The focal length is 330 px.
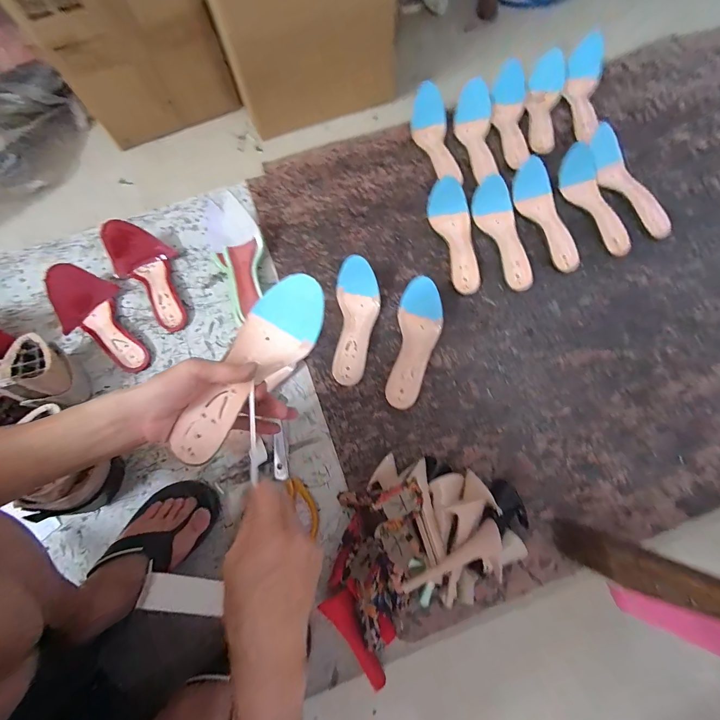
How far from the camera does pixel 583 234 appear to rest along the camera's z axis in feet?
2.103

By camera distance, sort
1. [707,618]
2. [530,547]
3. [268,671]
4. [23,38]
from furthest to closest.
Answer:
1. [23,38]
2. [530,547]
3. [707,618]
4. [268,671]

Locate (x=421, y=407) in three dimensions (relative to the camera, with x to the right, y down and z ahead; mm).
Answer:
(103, 80, 560)

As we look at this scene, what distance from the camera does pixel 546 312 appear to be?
23.91 inches

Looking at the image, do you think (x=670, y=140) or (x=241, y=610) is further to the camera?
(x=670, y=140)

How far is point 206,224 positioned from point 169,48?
0.324 m

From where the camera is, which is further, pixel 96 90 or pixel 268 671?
pixel 96 90

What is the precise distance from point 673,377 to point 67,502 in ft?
3.170

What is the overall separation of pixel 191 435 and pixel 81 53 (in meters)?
0.765

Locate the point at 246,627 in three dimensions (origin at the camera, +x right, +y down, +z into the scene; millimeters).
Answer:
(-85, 199, 246)

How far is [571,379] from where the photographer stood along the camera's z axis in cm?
57.2

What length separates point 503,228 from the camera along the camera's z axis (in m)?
0.645

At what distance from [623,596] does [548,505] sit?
0.144m

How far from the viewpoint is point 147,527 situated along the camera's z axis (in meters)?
0.492

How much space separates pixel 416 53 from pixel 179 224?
2.639ft

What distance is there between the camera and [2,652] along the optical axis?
244 mm

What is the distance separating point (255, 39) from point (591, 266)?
78.2 cm

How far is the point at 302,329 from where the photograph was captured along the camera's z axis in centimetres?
36.0

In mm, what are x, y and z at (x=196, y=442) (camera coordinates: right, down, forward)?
(-166, 83, 335)

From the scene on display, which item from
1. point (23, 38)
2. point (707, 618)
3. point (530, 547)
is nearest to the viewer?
point (707, 618)

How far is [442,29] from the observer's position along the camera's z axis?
0.881 m

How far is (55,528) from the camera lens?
1.744 feet

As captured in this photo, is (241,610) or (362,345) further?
(362,345)
